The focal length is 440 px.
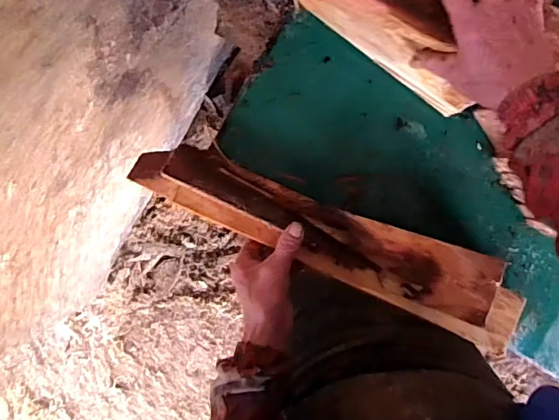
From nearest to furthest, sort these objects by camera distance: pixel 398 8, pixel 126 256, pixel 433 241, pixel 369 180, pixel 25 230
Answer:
pixel 398 8 < pixel 433 241 < pixel 369 180 < pixel 25 230 < pixel 126 256

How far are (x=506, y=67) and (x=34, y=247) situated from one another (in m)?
0.71

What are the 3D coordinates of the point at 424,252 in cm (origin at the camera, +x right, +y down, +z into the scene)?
(16.1, 4.8, 49.6)

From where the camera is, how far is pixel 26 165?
1.895 feet

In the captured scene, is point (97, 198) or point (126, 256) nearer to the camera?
point (97, 198)

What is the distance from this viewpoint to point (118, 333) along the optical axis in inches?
53.76

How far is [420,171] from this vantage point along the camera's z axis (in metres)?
0.54

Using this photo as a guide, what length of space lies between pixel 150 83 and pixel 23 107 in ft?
1.15

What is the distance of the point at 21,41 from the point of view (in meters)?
0.45

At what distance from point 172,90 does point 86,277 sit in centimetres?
50.2

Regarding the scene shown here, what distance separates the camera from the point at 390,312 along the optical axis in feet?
2.17

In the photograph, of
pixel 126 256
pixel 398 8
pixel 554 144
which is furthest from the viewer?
pixel 126 256

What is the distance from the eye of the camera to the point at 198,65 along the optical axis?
3.467 feet

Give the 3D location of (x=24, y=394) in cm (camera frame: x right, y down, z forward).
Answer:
(-77.0, 55.7, 134.3)

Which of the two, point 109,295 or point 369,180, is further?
point 109,295

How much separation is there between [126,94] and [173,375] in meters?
0.95

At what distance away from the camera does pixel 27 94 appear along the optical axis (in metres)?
0.50

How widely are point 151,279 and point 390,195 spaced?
3.156 ft

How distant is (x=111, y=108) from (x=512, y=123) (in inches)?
23.34

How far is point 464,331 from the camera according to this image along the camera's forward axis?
52.8 cm

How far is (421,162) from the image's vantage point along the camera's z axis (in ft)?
1.77

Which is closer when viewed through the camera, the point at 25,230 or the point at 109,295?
the point at 25,230

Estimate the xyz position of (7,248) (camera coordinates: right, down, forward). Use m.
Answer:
(-0.391, 0.055, 0.640)
